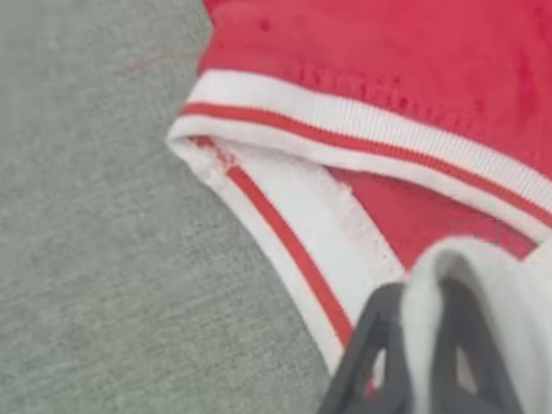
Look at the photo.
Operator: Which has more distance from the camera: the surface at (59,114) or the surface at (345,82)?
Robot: the surface at (59,114)
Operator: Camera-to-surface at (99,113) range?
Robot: about 197 mm
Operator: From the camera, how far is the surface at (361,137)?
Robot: about 164 mm
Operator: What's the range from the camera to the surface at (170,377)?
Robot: about 153 mm
